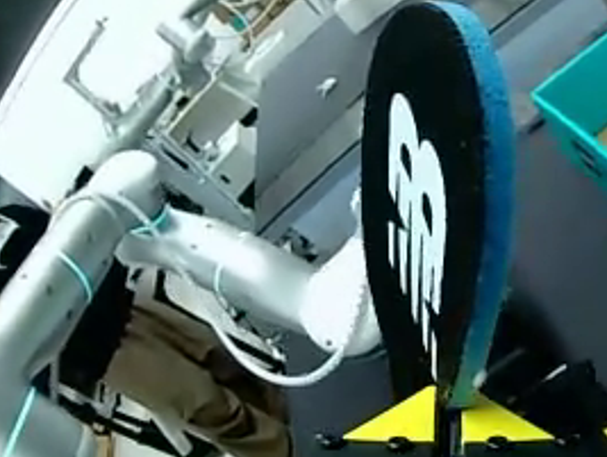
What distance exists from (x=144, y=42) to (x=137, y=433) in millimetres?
3597

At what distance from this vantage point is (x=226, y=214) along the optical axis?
2308 mm

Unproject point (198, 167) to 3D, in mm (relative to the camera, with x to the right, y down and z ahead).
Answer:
(-516, -285, 2269)

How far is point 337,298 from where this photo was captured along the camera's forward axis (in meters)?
0.49

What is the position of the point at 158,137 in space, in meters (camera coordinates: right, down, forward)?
(-0.669, -0.387, 2.051)

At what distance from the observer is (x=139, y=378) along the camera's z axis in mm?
1555

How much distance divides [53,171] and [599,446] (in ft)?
19.19

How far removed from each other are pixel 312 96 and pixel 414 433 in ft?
5.67

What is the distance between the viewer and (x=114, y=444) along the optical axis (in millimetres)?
3549

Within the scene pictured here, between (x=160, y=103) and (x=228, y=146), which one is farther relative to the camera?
(x=228, y=146)

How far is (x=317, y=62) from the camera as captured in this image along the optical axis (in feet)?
6.47

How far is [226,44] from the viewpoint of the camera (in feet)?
14.01

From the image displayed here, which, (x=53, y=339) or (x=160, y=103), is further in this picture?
(x=160, y=103)

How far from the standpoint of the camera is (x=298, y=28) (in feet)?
13.37

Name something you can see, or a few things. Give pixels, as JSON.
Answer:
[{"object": "insole", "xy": [428, 221]}]

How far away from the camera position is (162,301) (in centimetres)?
185.1

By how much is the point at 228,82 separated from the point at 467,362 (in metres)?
4.46

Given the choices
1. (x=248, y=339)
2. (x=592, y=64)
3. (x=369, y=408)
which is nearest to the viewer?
(x=592, y=64)
